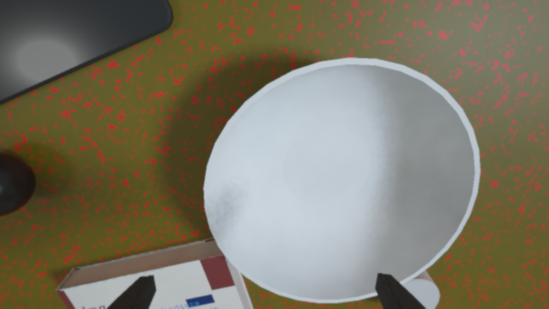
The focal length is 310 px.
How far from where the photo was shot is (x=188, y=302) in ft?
0.794

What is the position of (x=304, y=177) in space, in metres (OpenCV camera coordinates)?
(0.022, 0.017, 0.227)

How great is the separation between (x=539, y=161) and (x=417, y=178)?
104 mm

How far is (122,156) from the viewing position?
0.220 m

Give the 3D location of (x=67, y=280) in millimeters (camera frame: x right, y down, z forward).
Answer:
(-165, 100, 244)

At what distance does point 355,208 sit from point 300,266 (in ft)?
0.199

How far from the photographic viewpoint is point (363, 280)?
0.716ft

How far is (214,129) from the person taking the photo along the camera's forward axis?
21.4 cm

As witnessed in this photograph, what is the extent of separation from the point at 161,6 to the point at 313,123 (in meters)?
0.117

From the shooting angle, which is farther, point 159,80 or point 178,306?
point 178,306

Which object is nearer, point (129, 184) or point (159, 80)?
point (159, 80)

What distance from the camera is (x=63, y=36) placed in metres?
0.181

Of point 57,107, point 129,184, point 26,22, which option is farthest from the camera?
point 129,184

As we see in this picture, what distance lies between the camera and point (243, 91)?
205 mm

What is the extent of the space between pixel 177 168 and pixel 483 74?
0.222 m

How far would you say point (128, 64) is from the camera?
196 millimetres

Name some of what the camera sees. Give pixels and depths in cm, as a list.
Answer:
- bowl (341, 179): 22.9 cm
- phone (69, 37): 18.1 cm

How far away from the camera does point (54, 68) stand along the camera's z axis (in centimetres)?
18.8
